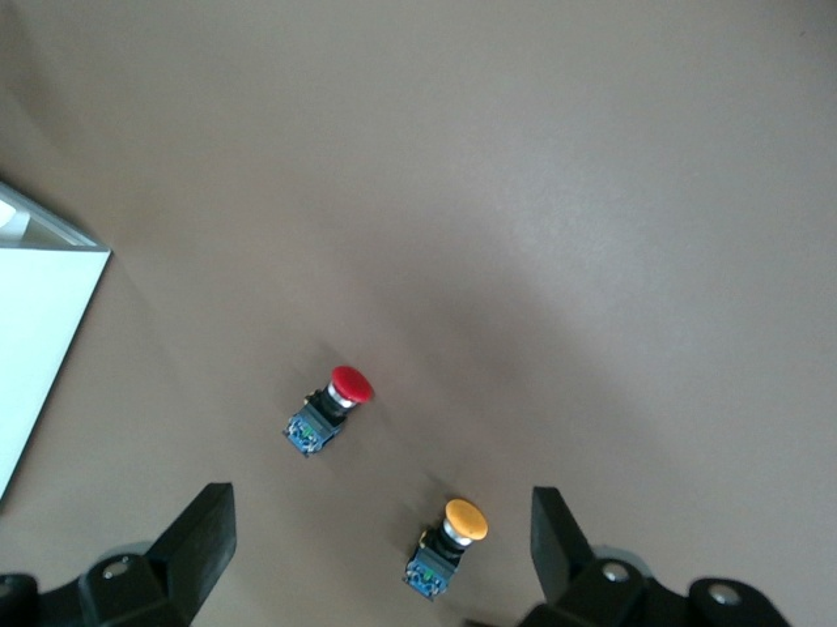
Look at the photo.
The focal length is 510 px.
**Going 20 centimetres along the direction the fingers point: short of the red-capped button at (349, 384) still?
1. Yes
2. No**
1. Yes

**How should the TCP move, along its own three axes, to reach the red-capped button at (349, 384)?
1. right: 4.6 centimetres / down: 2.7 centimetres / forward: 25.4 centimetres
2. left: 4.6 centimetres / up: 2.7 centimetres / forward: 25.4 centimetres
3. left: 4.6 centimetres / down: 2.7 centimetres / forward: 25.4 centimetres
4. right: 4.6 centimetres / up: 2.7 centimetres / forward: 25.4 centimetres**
3. left: 4.6 centimetres / down: 2.7 centimetres / forward: 25.4 centimetres

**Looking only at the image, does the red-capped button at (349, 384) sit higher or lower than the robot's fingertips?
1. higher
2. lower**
1. higher

